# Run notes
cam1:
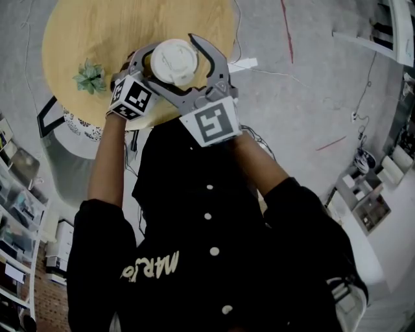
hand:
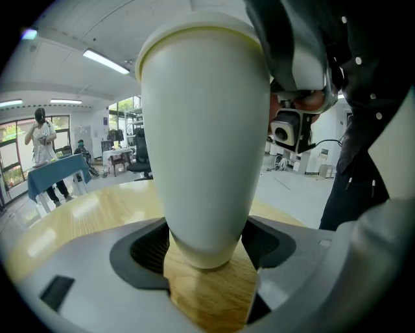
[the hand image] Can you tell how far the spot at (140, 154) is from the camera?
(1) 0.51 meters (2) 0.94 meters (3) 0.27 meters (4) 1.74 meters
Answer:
(4) 1.74 meters
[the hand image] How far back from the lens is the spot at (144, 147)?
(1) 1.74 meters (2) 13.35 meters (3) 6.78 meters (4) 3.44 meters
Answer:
(1) 1.74 meters
